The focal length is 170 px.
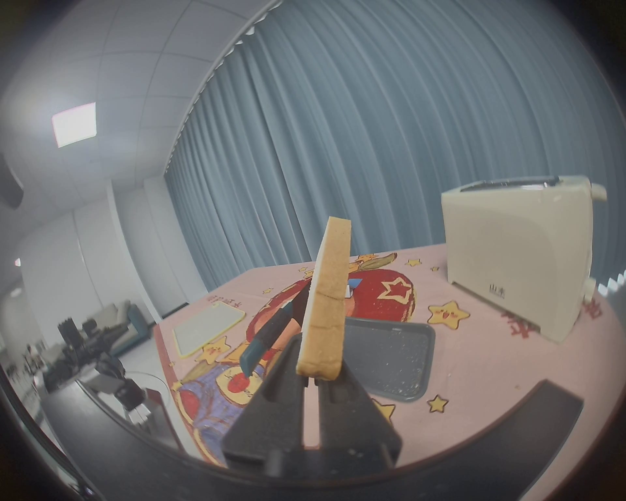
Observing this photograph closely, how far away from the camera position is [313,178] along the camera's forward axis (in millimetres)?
1067

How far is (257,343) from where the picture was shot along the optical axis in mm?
200

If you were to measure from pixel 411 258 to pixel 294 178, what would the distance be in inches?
38.29

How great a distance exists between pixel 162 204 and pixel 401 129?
412.5 cm

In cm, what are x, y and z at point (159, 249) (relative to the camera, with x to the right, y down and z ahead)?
(-308.5, -2.1, 269.0)

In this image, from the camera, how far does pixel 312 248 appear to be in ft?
4.113

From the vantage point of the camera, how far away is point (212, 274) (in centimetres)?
274.4

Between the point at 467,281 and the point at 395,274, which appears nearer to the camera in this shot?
the point at 467,281

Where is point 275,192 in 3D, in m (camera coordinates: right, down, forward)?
(-0.288, -0.448, 1.272)

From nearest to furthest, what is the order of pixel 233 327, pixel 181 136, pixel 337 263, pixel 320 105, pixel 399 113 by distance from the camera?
pixel 337 263, pixel 233 327, pixel 399 113, pixel 320 105, pixel 181 136

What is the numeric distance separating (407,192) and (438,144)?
304 mm

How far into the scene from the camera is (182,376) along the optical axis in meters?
0.223

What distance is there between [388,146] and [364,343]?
943 mm

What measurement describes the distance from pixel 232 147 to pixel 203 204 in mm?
1055

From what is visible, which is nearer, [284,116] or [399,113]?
[399,113]

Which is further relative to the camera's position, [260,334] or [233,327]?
[233,327]

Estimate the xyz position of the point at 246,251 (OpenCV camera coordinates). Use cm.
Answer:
(-73.2, 1.4, 180.4)

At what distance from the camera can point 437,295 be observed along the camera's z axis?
0.242 m

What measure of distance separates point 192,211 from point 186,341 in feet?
8.810

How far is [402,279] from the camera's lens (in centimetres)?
33.3

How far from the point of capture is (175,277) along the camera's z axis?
2.872 metres

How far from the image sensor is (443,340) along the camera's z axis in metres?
0.163

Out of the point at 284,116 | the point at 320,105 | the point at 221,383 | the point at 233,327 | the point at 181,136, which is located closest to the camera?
the point at 221,383
